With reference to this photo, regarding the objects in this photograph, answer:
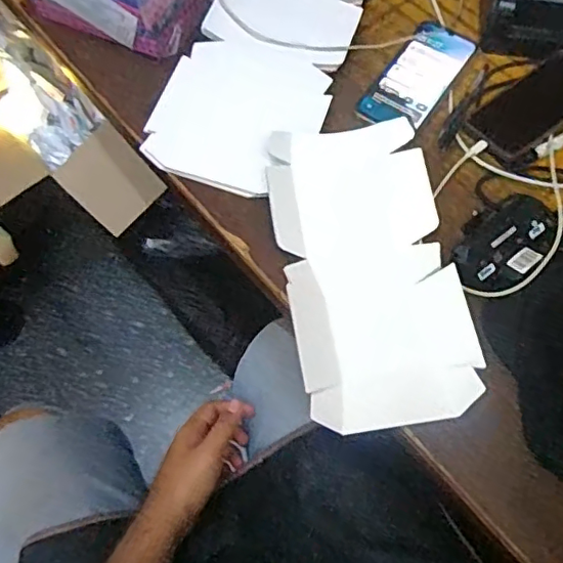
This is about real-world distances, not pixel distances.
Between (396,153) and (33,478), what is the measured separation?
543 mm

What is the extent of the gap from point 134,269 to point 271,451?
0.89 metres

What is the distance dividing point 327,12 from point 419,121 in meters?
0.18

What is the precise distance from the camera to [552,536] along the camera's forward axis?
506 mm

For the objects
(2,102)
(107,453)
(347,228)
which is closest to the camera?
(347,228)

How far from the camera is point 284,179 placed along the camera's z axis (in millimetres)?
618

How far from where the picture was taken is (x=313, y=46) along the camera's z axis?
2.265ft

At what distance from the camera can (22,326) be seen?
138.2 centimetres

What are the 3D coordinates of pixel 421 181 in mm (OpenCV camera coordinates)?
(150, -107, 617)

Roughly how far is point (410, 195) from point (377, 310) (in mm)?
136

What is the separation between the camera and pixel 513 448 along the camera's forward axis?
1.772ft

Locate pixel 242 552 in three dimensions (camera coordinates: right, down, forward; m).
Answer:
(-0.037, 0.255, 0.543)

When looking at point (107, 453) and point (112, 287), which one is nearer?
point (107, 453)

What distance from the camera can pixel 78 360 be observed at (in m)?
1.36

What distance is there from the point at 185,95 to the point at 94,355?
2.839 feet

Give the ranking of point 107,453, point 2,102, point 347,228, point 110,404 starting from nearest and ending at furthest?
1. point 347,228
2. point 107,453
3. point 2,102
4. point 110,404

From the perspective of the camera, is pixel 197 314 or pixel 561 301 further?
pixel 197 314

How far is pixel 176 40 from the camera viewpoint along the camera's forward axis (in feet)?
2.33

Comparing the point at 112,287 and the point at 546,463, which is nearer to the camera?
the point at 546,463

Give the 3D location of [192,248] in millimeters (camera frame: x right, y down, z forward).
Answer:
(-205, -77, 1335)

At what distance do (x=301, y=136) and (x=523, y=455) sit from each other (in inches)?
15.36

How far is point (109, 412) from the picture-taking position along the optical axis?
1.33 metres

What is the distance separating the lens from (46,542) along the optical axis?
1.834 ft
